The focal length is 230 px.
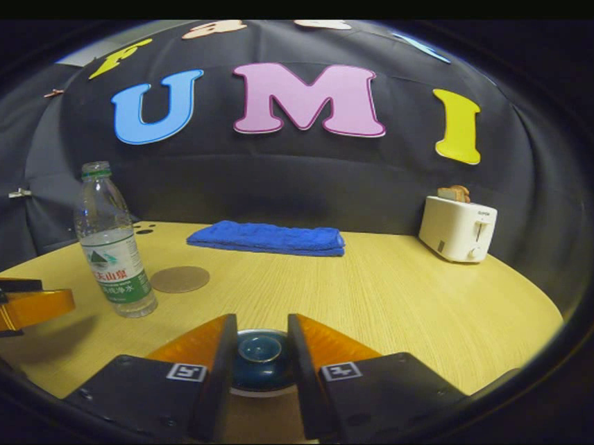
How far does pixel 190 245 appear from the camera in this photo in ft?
1.610

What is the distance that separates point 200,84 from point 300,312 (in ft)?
2.235

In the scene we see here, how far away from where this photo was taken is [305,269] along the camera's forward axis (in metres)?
0.408

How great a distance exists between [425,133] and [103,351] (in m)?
0.854

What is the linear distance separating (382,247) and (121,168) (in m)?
0.859

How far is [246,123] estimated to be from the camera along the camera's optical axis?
20.73 inches

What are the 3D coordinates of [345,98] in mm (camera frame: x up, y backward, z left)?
(381, -510, -145)

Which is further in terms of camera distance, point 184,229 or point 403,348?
point 184,229

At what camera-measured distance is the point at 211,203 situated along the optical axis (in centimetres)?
62.8

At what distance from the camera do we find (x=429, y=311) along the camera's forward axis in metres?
0.264

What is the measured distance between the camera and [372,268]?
16.64 inches

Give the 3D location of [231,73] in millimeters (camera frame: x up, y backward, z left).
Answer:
(486, -473, 158)

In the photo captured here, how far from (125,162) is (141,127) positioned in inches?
5.89

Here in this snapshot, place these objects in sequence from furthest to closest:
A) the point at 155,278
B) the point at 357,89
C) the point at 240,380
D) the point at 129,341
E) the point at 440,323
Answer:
the point at 357,89
the point at 155,278
the point at 440,323
the point at 129,341
the point at 240,380

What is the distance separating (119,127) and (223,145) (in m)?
0.402

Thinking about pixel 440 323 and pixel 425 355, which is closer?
pixel 425 355

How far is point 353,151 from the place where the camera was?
0.565 meters

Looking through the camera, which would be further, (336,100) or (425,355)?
(336,100)

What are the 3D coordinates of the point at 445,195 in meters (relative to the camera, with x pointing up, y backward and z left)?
(0.095, -0.537, -0.436)

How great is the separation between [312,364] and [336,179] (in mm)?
568

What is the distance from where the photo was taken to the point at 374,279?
14.66 inches

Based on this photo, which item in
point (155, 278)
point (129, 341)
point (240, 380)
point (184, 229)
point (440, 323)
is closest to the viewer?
point (240, 380)

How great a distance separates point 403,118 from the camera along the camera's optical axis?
1.711ft
